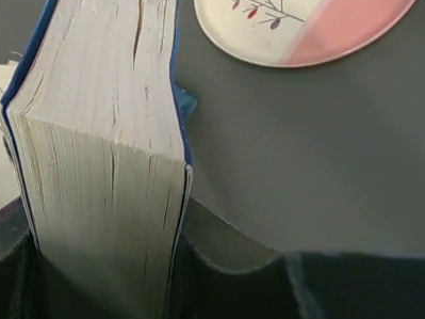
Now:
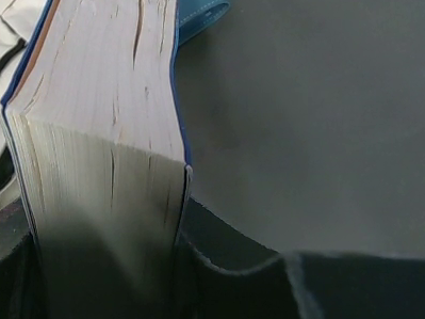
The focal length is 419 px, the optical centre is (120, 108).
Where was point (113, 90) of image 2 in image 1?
moved
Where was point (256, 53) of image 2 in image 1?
[216, 154]
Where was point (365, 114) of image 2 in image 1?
[303, 201]
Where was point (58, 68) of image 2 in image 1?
moved
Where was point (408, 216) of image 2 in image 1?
hidden
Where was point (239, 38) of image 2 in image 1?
[202, 143]
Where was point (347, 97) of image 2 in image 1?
[288, 187]
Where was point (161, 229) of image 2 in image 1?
moved
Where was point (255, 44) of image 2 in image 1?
[215, 147]
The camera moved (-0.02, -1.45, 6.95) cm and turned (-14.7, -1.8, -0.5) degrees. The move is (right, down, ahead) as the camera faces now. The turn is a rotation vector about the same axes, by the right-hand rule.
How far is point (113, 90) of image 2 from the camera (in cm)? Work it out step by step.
Match in image 1: it moved, so can't triangulate
Depth by eye ≈ 9.3 cm
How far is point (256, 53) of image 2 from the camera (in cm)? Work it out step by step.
Match in image 1: (216, 154)
Lens distortion: small
Without the rotation = (216, 154) rotated by (14.7, 1.8, 0.5) degrees = (231, 47)
Disparity in x = 231 - 256 = -25 px
Pixels from centre = 231 - 120 = 111 px
Depth = (focal length * move right - pixels from centre * move ahead) / disparity = (419 * (-0.02) - 111 * 6.95) / (-25) = (-8.38 - 771.45) / (-25) = -779.83 / (-25) = 31.2 cm
